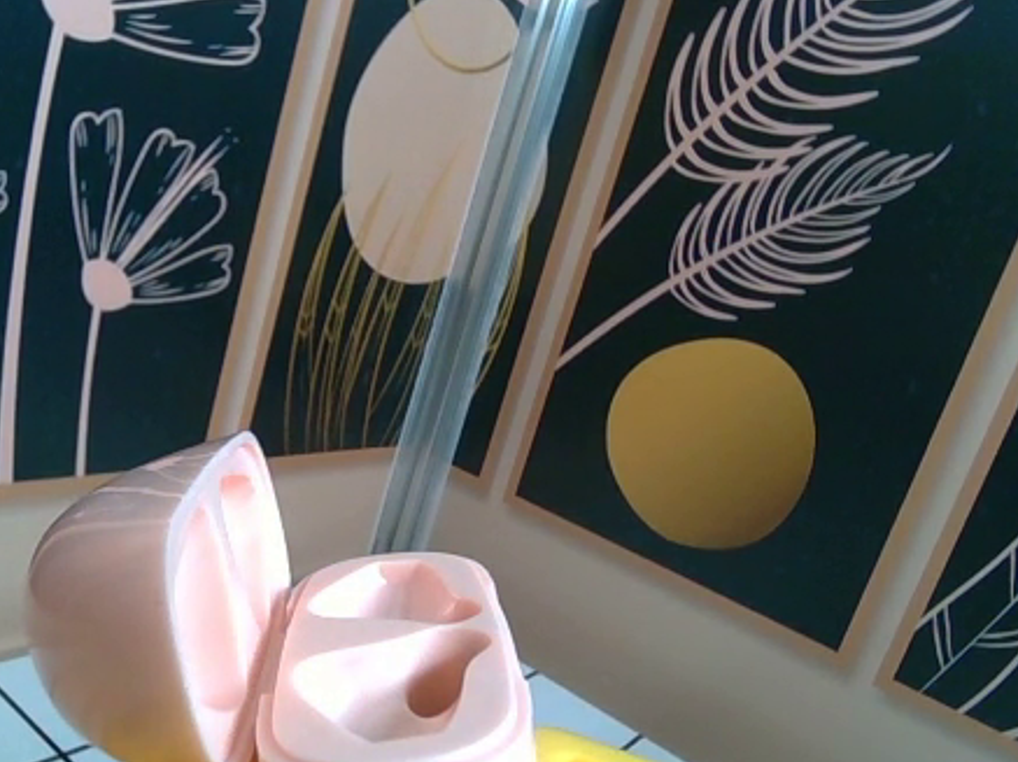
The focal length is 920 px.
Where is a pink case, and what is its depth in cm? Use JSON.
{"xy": [371, 686], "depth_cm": 7.7}
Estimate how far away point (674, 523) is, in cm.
79.1
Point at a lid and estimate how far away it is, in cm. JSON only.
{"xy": [159, 581], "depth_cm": 6.8}
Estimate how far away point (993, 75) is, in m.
0.636
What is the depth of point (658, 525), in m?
0.800
